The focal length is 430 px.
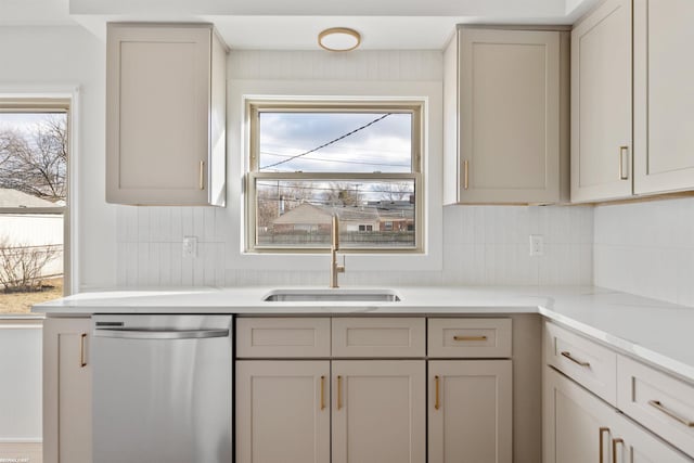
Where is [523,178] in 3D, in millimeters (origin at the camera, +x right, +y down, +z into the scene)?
(855, -258, 2090)

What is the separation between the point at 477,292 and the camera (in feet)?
7.09

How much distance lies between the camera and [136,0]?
6.55 feet

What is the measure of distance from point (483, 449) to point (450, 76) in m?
1.77

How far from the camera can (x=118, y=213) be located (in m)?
2.40

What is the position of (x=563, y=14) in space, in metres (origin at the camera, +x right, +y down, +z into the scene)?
(1.00, -1.00, 2.00)

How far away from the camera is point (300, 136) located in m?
2.53

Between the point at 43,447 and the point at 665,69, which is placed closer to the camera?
the point at 665,69

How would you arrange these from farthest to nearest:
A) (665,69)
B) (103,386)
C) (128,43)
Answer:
(128,43) → (103,386) → (665,69)

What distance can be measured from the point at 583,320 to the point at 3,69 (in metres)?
3.08

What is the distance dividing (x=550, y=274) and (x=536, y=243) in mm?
195

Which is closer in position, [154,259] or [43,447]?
[43,447]

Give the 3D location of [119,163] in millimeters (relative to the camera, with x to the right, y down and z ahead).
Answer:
(-1103, -332, 2092)

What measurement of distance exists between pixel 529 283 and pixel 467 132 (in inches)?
36.9

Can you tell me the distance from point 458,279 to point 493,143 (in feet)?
2.53

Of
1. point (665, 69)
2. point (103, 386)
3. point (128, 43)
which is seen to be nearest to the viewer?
point (665, 69)

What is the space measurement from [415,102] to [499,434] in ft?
5.69

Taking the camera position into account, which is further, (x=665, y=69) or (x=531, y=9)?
(x=531, y=9)

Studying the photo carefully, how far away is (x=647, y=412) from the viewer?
45.8 inches

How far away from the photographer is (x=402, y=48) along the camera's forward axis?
2367 mm

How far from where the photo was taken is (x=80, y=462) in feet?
6.01

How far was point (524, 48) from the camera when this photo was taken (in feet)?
6.84

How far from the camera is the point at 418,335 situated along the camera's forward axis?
179cm
